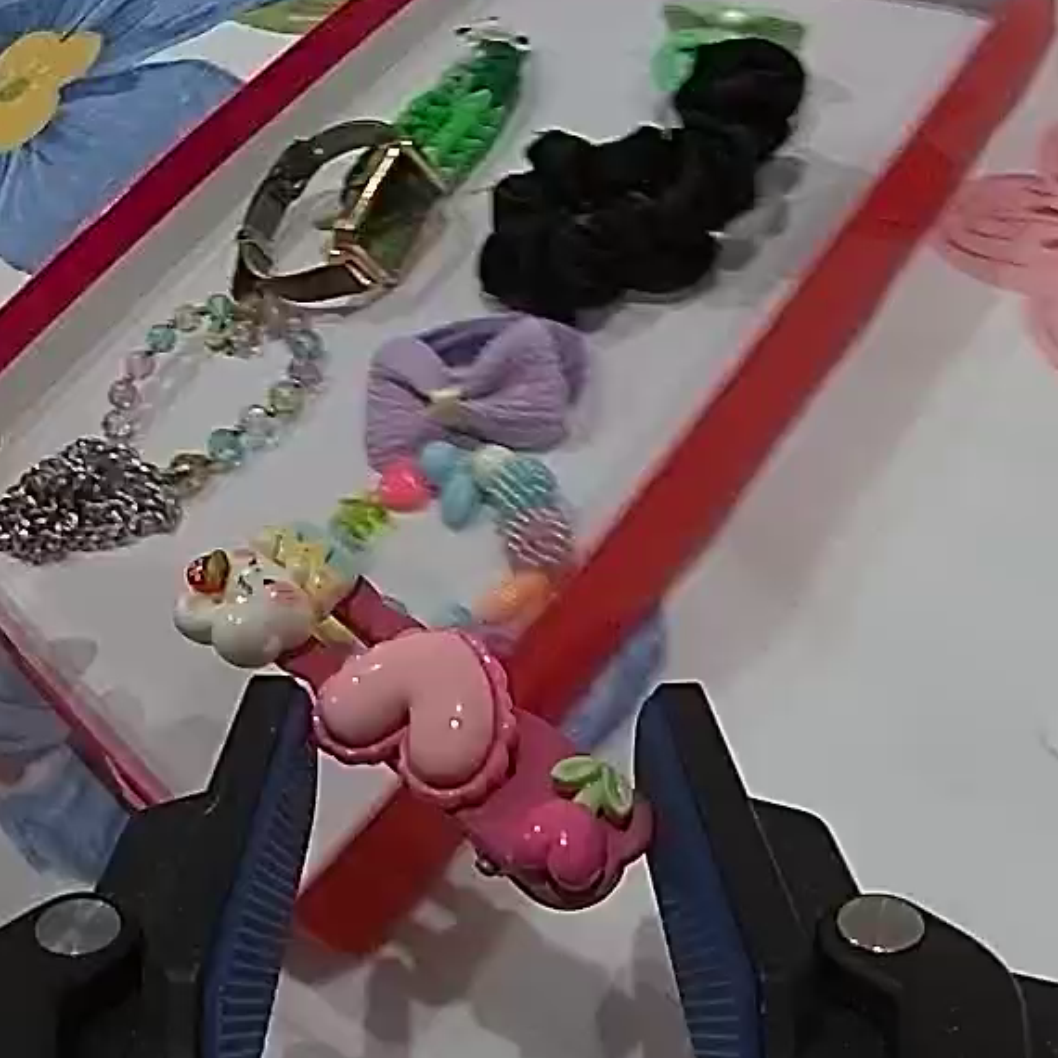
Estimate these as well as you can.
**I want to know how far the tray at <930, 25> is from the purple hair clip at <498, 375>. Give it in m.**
Straight line: 0.164 metres.

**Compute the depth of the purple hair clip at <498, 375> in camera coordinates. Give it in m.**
The depth is 0.239 metres.

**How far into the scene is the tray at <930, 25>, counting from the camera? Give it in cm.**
Around 28.5 centimetres.

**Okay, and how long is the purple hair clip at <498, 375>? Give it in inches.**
It's 2.0 inches long.

